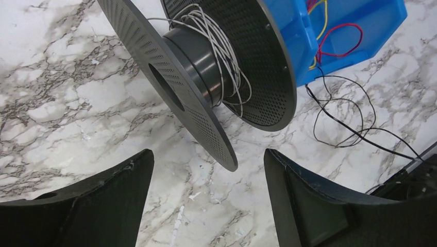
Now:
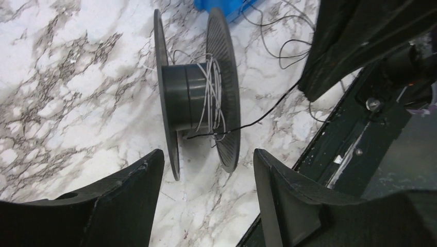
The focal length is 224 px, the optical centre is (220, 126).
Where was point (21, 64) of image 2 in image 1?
[28, 41]
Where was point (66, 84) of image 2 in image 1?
[77, 87]
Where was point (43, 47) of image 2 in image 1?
[63, 30]
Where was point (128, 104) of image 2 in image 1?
[142, 138]
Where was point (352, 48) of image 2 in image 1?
moved
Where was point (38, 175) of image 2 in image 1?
[0, 190]
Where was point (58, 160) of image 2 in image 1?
[34, 178]
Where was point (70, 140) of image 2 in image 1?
[57, 158]
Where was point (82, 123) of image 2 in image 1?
[79, 142]
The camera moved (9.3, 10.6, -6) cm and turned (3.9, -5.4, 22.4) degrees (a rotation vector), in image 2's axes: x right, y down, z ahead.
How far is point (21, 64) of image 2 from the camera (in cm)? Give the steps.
In image 1: (28, 41)
Lens distortion: small
Corrected for the turn = (28, 41) rotated by (-3.9, 5.4, -22.4) degrees = (50, 131)
Disparity in y = 131 − 64 = 67 px
Pixels from centre = 131 − 126 = 5 px
Depth = (focal length × move down − pixels from centre × move ahead) ÷ disparity = (224 × 10.6 − 5 × (-6)) ÷ 67 = (2374.4 − (-30)) ÷ 67 = 2404.4 ÷ 67 = 35.9 cm
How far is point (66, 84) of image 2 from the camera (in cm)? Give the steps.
In image 1: (77, 87)
Lens distortion: small
Corrected for the turn = (77, 87) rotated by (-3.9, 5.4, -22.4) degrees = (104, 154)
Disparity in y = 154 − 84 = 70 px
Pixels from centre = 154 − 126 = 28 px
Depth = (focal length × move down − pixels from centre × move ahead) ÷ disparity = (224 × 10.6 − 28 × (-6)) ÷ 70 = (2374.4 − (-168)) ÷ 70 = 2542.4 ÷ 70 = 36.3 cm
